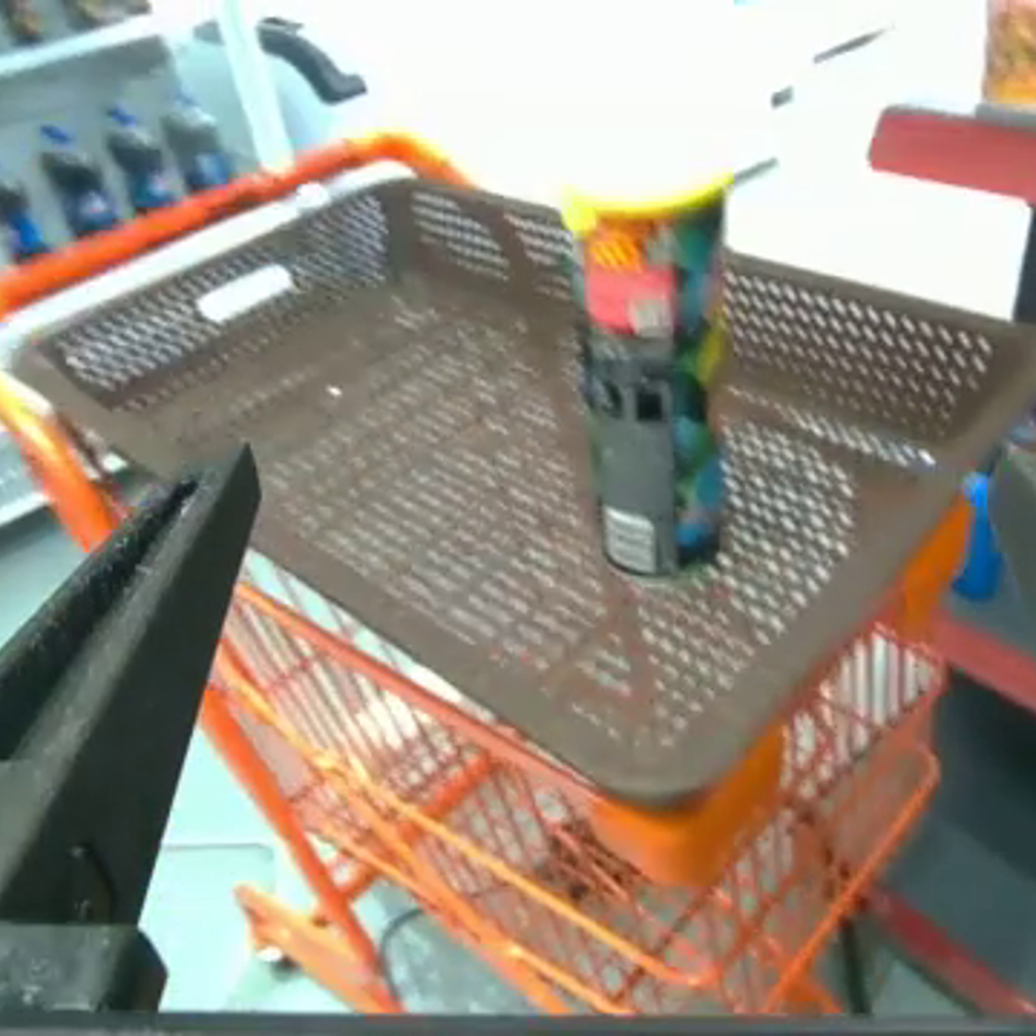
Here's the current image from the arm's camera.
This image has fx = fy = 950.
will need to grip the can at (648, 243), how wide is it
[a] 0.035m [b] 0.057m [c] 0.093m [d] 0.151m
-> b
